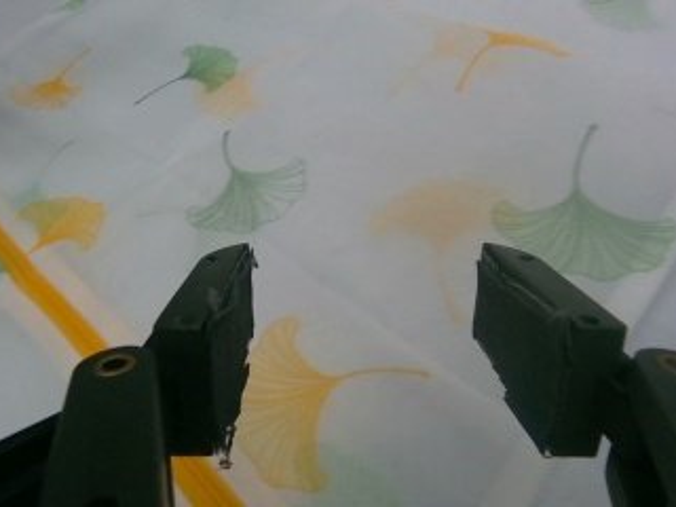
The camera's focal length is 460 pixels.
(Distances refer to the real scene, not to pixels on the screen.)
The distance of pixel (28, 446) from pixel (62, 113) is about 25 centimeters.
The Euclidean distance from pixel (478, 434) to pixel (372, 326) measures 5 centimeters.
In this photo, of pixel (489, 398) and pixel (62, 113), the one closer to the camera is pixel (489, 398).
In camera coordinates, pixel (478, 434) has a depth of 13 centimeters.
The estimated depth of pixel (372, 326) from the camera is 16 centimeters.
